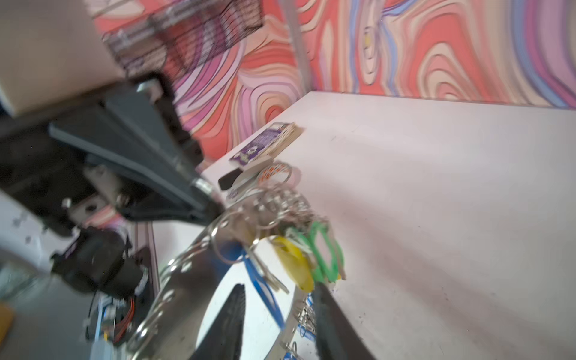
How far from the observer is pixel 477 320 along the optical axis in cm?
20.5

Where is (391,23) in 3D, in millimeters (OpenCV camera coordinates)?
(287, -363, 501)

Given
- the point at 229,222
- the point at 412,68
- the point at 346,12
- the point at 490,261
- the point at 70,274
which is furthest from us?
the point at 346,12

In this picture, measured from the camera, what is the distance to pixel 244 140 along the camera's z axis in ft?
2.53

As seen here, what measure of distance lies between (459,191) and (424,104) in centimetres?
27.3

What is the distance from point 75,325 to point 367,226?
0.59 meters

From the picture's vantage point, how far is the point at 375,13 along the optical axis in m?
0.52

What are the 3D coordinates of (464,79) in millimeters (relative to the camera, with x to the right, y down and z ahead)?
(418, -206, 447)

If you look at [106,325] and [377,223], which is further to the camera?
[106,325]

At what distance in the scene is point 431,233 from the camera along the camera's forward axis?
0.28m

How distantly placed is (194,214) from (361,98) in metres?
0.66

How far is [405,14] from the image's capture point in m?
0.47

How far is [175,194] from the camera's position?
0.09m

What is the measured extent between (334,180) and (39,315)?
72.4 centimetres

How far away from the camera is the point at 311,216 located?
121 mm

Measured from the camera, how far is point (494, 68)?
40.2 centimetres

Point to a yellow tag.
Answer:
(292, 262)

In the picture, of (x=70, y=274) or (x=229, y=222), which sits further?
(x=70, y=274)

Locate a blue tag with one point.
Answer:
(262, 286)

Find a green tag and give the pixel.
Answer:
(327, 252)
